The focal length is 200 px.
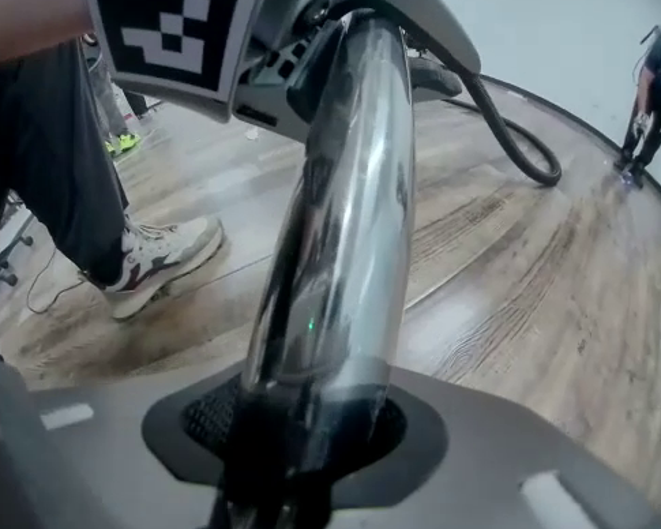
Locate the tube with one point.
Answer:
[346,188]

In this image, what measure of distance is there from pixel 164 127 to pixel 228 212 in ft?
5.43

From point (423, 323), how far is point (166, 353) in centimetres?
39.0

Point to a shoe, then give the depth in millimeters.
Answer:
[156, 262], 279 millimeters

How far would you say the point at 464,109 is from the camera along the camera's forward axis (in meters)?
0.93

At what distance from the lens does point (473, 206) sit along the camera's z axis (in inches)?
17.06

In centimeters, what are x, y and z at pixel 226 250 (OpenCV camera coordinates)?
(-20.2, -2.8, 37.3)

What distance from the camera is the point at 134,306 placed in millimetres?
273

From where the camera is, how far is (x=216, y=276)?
33.8cm

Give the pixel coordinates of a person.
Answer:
(660, 79)

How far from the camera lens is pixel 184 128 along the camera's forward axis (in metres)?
1.00

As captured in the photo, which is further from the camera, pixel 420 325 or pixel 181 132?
pixel 181 132

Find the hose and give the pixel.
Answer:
[517,134]

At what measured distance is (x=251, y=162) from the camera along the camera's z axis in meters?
0.58

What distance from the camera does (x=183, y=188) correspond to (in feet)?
1.74

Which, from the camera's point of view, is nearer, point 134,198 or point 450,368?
point 450,368

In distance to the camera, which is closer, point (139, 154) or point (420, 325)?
point (420, 325)

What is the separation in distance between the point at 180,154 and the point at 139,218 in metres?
0.46

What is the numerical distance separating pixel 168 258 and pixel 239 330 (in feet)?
0.59

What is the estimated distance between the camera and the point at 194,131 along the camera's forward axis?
91.8 cm

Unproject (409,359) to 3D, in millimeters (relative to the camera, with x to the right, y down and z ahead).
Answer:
(106, 124, 259)
